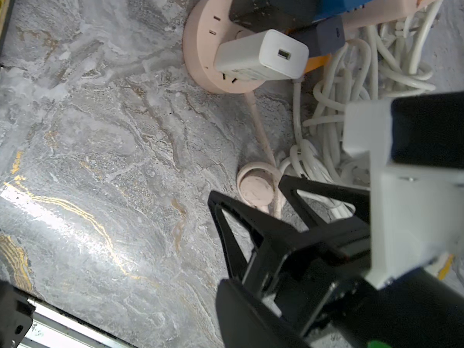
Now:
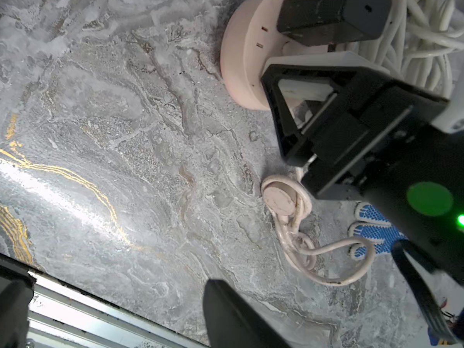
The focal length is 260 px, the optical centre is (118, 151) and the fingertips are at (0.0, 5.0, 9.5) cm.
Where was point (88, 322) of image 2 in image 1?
out of view
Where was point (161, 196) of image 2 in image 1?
[155, 227]
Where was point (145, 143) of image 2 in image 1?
[139, 177]
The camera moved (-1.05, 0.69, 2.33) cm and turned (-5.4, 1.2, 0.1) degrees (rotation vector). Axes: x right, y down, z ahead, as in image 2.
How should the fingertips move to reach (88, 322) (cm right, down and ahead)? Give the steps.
Same point in image 1: out of view, so can't triangulate
Estimated depth ≈ 31.0 cm
Right of the camera ≈ -3.5 cm
Down from the camera ≈ 19.1 cm
Offset = (right, down, depth) - fingertips = (-3.5, 19.1, 31.0) - (0.0, 5.0, 9.5) = (-3.5, 14.1, 21.5) cm
Between the fingers? no
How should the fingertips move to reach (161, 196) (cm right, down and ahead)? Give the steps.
Same point in image 1: (155, 227)
Lens distortion: small
Without the rotation = (155, 227) rotated by (5.4, -1.2, -0.1) degrees = (149, 201)
Parallax in x = 149 - 161 = -12 px
Pixels from centre = 149 - 118 = 31 px
Depth = (focal length × move right - pixels from centre × move ahead) / parallax = (260 × (-1.05) - 31 × 2.33) / (-12) = (-273 - 72.23) / (-12) = -345.23 / (-12) = 28.8 cm
Right of the camera ≈ 4.8 cm
Down from the camera ≈ 4.6 cm
Offset = (right, down, depth) - fingertips = (4.8, 4.6, 28.8) - (0.0, 5.0, 9.5) = (4.8, -0.4, 19.3) cm
Between the fingers? no
